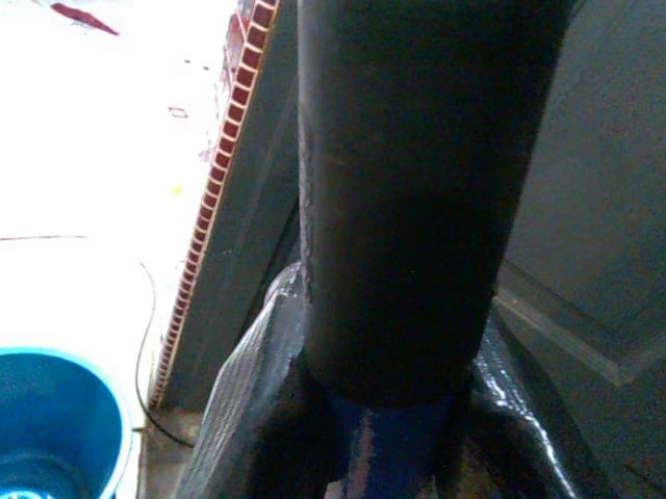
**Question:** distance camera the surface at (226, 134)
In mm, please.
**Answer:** 451 mm.

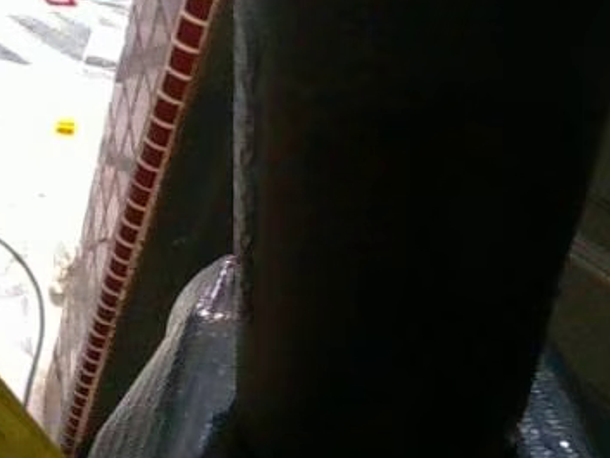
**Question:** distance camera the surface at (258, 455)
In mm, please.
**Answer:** 60 mm.

